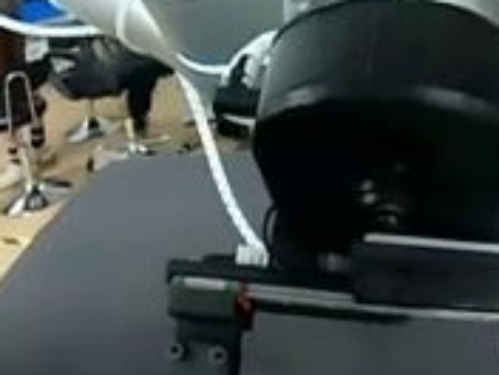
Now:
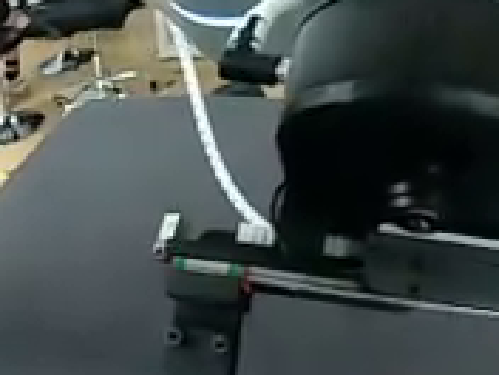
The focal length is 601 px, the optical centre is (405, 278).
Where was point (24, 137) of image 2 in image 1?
[52, 203]
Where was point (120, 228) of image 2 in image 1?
[141, 277]
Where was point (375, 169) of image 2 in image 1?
[343, 172]
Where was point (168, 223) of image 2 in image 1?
hidden
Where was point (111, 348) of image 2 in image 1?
out of view
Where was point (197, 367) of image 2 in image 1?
out of view
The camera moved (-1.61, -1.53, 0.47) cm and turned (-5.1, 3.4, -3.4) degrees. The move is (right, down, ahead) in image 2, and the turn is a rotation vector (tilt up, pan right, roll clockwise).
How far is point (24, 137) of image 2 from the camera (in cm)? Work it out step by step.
In image 1: (52, 203)
Lens distortion: too large to triangulate
Depth by eye ≈ 214.0 cm
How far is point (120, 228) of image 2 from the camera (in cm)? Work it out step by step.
In image 1: (141, 277)
Lens distortion: too large to triangulate
Depth by eye ≈ 48.9 cm
